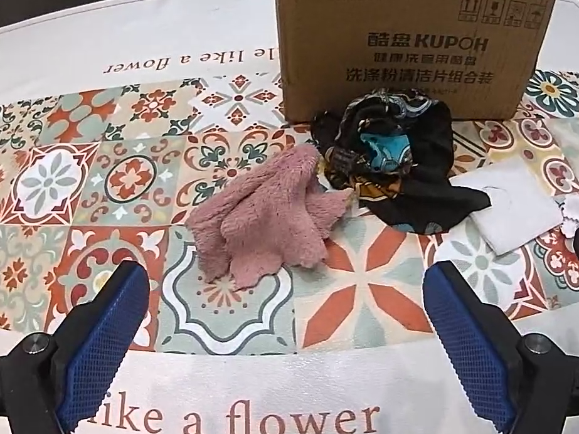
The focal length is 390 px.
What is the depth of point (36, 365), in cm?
6.2
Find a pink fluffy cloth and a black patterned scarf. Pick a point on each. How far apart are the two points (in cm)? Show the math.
Pink fluffy cloth: pixel (268, 230), depth ≈ 24.6 cm
Black patterned scarf: pixel (391, 155), depth ≈ 26.4 cm
Offset across the image ≈ 9.8 cm
Depth offset = 26.4 - 24.6 = 1.8 cm
Straight-line distance = sqrt(offset across the image^2 + depth offset^2) = sqrt(9.8^2 + 1.8^2) = 10.0 cm
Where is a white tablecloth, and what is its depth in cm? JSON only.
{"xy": [228, 424], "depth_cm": 18.6}
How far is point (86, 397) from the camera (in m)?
0.066
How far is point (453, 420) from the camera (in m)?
0.176
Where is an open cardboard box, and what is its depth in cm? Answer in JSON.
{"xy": [409, 48], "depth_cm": 28.3}
